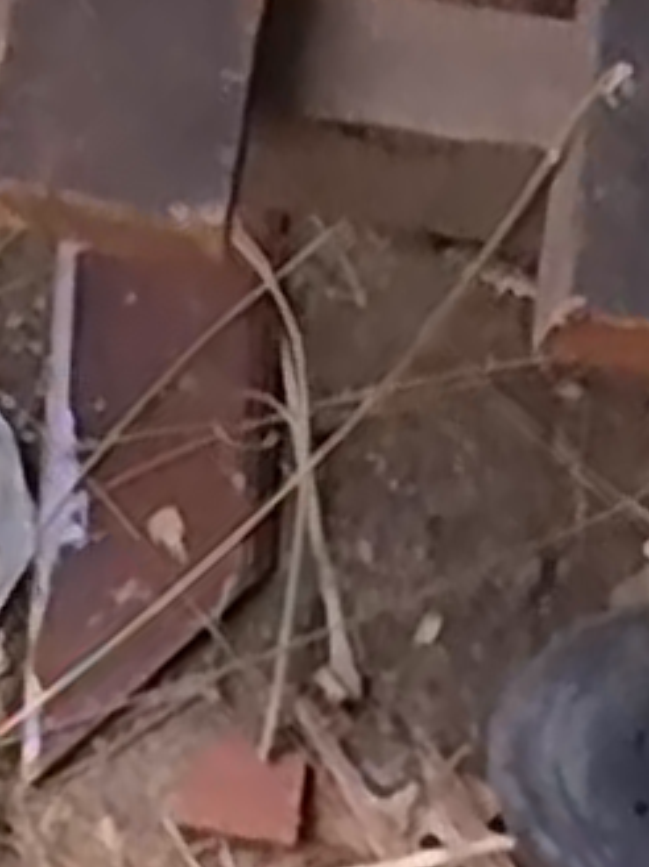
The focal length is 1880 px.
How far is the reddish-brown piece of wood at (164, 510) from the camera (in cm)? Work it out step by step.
Edge pixels: (72, 245), (31, 780)
Real size ≈ 20.5 cm
Size in the image = √((72 - 31)² + (780 - 245)²) = 537 px
Distance = focal length · real size / size in the image = 1880 · 20.5 / 537 = 71.8 cm
